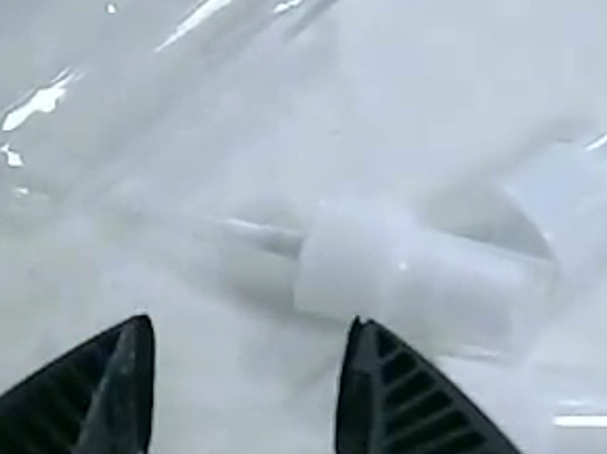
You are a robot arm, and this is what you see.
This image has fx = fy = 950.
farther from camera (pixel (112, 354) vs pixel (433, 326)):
Pixel (433, 326)
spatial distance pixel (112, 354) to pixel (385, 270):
6.2 cm
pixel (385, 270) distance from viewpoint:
17.6 cm
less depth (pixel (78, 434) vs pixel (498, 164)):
Pixel (78, 434)
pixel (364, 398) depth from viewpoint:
13.1 cm
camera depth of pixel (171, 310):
19.2 cm
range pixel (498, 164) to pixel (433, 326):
4.7 cm
